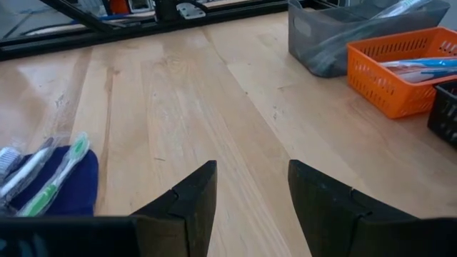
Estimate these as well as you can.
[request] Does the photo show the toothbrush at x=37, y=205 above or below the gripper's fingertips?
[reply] below
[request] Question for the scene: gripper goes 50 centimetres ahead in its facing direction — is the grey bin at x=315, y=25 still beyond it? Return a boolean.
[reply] false
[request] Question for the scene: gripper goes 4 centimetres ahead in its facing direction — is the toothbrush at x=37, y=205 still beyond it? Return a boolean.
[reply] true
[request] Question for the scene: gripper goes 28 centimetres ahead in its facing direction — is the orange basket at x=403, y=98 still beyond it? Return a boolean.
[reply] false
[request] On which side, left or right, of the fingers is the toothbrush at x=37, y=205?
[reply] left
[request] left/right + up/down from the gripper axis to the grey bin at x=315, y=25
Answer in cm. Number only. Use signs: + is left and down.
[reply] -10.8, -7.9
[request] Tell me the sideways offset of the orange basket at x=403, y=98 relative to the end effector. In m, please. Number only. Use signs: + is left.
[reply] -0.174
